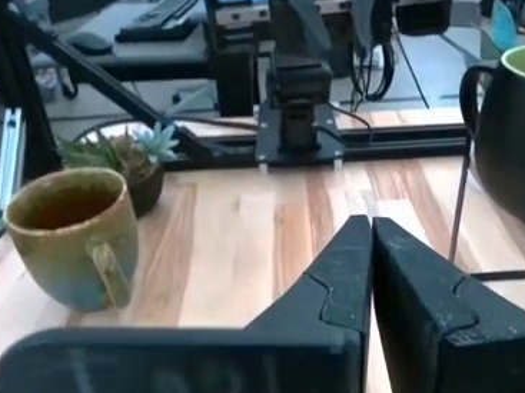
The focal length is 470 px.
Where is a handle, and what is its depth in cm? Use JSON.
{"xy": [100, 253], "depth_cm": 39.2}
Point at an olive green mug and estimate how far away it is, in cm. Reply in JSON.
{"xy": [50, 206], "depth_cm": 46.2}
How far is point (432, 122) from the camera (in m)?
0.839
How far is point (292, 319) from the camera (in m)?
0.060
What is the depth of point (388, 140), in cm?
78.0
